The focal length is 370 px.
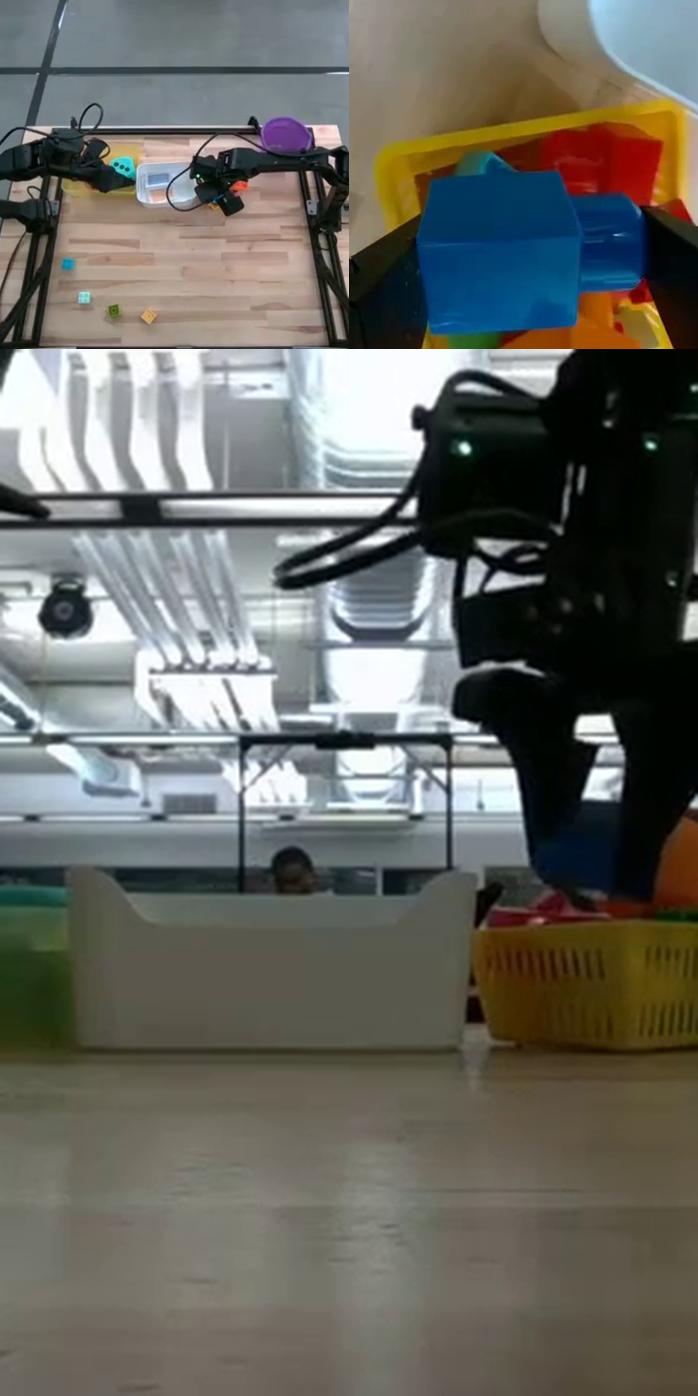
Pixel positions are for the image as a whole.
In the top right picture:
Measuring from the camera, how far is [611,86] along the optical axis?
0.190 meters

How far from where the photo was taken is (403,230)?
0.089 meters

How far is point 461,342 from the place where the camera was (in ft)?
0.442

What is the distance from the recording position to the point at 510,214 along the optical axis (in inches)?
3.60

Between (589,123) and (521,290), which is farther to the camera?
(589,123)

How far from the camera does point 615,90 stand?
191 mm

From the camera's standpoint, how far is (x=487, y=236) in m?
0.085

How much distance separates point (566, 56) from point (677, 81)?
62 mm

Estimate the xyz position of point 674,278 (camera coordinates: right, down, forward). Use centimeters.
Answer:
(3.4, 2.4, 8.7)

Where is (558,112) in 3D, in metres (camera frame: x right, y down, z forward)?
(0.017, -0.031, 0.188)

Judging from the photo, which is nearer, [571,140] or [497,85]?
[571,140]

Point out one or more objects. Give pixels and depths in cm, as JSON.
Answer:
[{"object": "blue block", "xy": [497, 247], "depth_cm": 8.4}, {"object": "short round stub", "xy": [615, 242], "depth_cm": 9.4}]

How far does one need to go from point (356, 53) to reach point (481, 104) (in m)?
0.059

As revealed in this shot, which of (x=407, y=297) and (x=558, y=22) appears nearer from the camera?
(x=407, y=297)

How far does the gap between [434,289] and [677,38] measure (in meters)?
0.169

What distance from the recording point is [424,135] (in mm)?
176

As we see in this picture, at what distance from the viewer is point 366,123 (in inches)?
6.61

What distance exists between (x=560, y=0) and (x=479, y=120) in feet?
0.221
